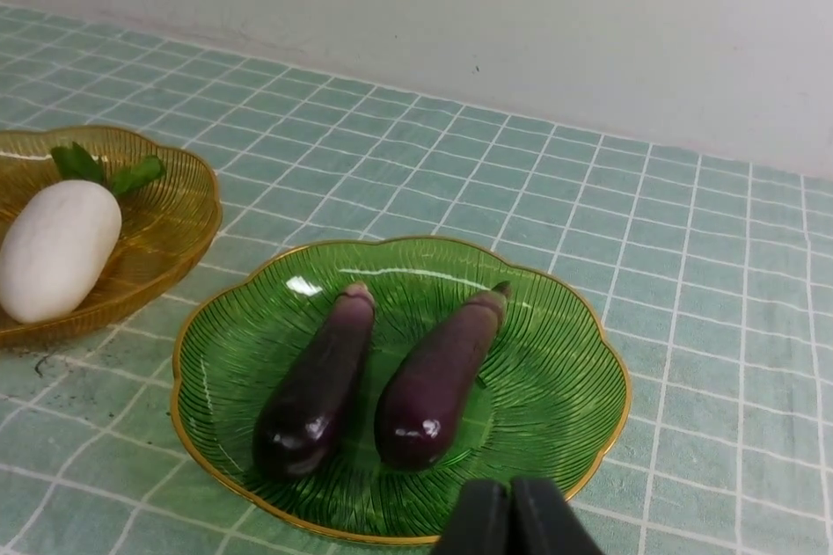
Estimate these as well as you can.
Input: Dragging the green plate at pixel x=550, y=397 to the left in the image: toward the centre or away from the centre?
Output: toward the centre
Input: Which would take more wrapping paper to cover completely, the green plate at pixel x=550, y=397 or the glossy purple-black eggplant at pixel x=300, y=425?
Output: the green plate
Input: Which should you avoid if you want the smaller object, the green plate at pixel x=550, y=397 or the glossy purple-black eggplant at pixel x=300, y=425?
Output: the green plate
